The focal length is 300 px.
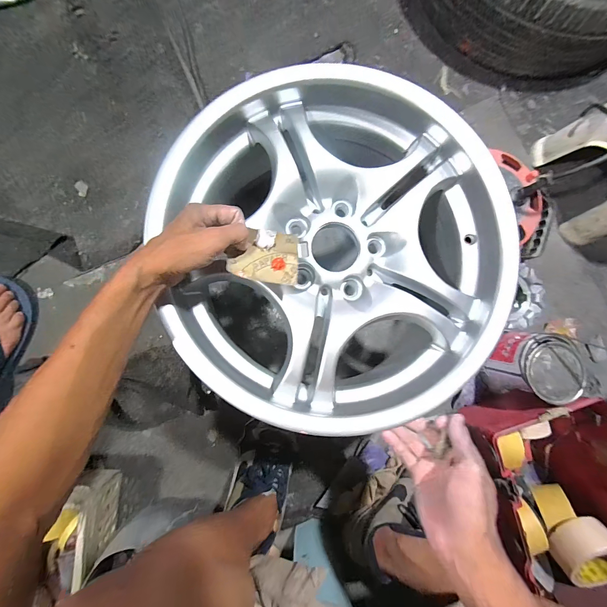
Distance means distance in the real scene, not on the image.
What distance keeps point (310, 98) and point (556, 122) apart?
23.15 inches

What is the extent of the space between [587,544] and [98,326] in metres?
0.743

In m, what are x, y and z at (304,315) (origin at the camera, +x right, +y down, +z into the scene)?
(0.002, 0.014, 0.382)

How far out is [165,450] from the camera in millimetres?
572

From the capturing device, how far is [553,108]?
653mm

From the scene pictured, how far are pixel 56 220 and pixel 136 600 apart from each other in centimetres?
67.2

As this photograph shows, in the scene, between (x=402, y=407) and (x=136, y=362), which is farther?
(x=136, y=362)

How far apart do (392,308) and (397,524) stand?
1.213 feet

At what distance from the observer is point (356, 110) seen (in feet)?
1.429

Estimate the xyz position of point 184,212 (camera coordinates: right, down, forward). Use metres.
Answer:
(-0.123, -0.094, 0.314)

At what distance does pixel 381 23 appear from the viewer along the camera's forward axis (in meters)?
0.648

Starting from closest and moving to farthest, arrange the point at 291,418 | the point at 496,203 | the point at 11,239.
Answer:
1. the point at 291,418
2. the point at 496,203
3. the point at 11,239

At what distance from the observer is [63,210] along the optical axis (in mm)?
593

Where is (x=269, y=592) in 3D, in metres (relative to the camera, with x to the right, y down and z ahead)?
(-0.035, 0.298, 0.313)

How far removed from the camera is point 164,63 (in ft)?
1.991

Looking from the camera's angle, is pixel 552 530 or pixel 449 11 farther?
pixel 449 11

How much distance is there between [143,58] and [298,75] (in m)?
0.416

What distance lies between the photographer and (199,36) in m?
0.623

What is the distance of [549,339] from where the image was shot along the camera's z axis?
50.3cm

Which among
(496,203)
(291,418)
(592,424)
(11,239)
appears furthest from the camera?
(11,239)

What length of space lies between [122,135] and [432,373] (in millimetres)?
704

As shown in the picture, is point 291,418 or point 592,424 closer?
point 291,418

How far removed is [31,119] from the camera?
0.603 metres
